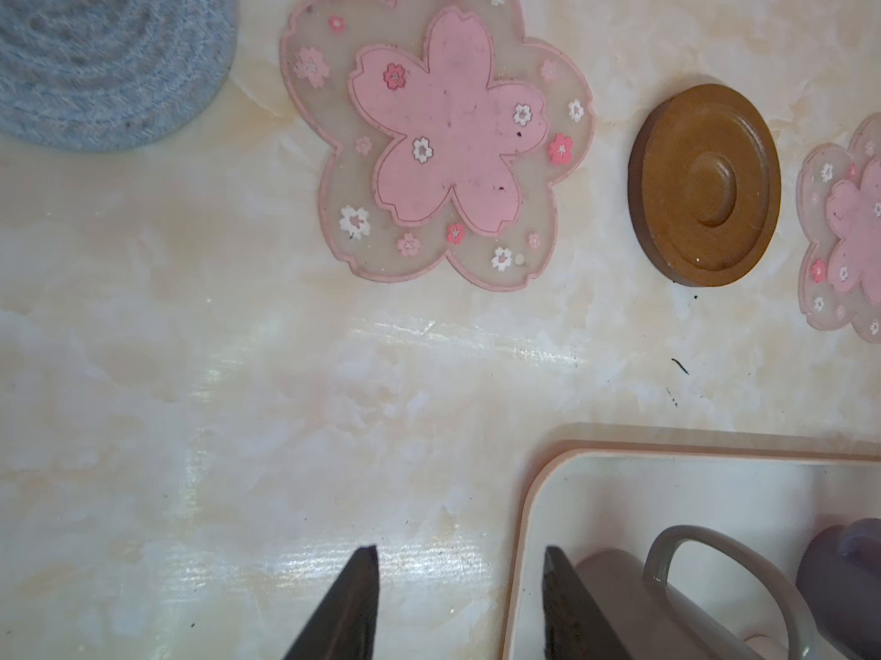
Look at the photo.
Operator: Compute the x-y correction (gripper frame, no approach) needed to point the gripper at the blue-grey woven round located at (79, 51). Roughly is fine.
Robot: left: 14 centimeters, then up: 10 centimeters
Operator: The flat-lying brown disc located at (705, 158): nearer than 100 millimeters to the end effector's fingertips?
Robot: nope
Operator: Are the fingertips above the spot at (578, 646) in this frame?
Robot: yep
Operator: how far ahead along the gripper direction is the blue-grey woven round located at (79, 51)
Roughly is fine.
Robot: around 12 centimeters
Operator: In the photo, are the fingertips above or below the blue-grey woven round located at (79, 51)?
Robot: below
